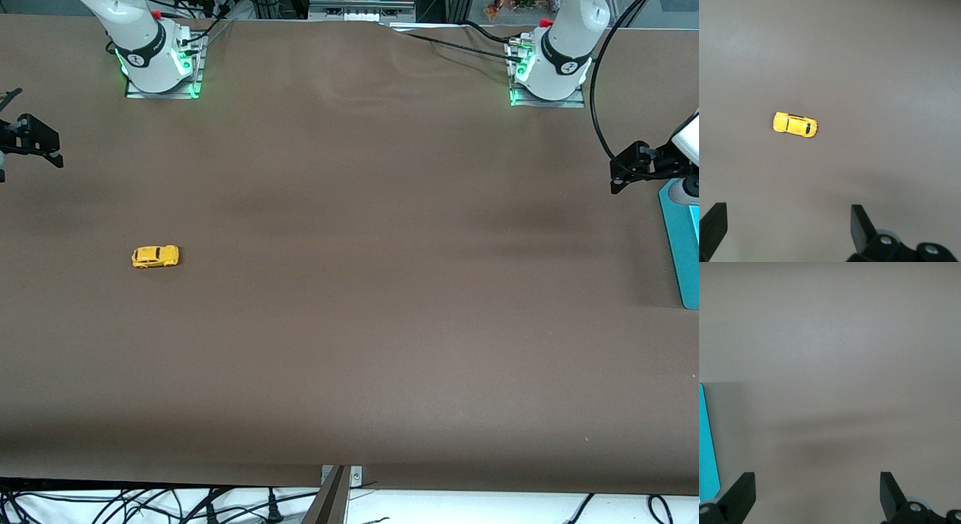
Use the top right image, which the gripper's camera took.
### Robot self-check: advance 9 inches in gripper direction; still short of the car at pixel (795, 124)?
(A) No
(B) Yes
B

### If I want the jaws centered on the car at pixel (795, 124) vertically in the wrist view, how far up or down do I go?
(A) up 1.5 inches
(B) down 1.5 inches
A

